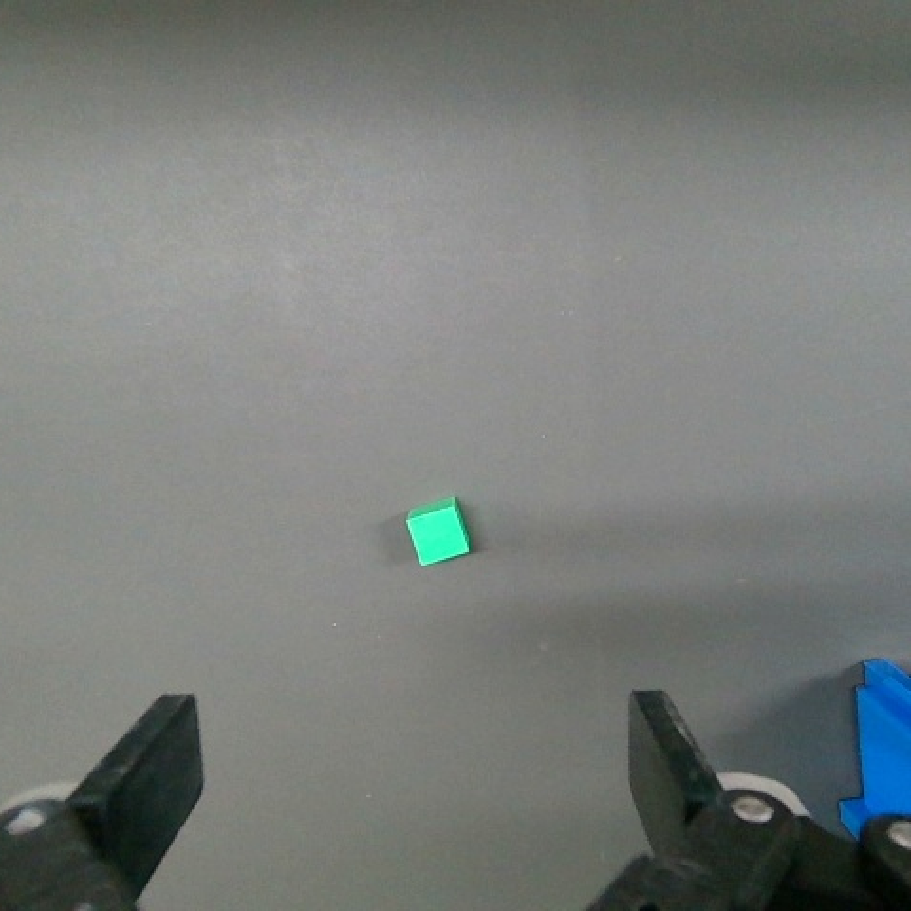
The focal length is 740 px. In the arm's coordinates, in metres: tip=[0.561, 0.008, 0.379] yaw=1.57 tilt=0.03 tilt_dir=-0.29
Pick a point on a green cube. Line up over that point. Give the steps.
Green cube: pixel (433, 522)
Going straight down, the gripper lands at: (454, 487)
Gap right in the image ≈ -0.014 m
Gap up in the image ≈ -0.021 m
Image right, in the arm's axes = (cos(yaw), sin(yaw)) = (cos(1.57), sin(1.57)) = (0.001, 1.000)
Image up, in the arm's axes = (-sin(yaw), cos(yaw)) = (-1.000, 0.001)
Move = gap right * image right + gap up * image up = -0.014 * (0.001, 1.000) + (-0.021) * (-1.000, 0.001) = (0.021, -0.014) m
New position = tip + move = (0.561, 0.008) + (0.021, -0.014) = (0.582, -0.006) m
Length of the move = sqrt(0.021^2 + (-0.014)^2) = 0.025 m
Already lined up (within 0.02 m)? 0.025 >= 0.02, so no
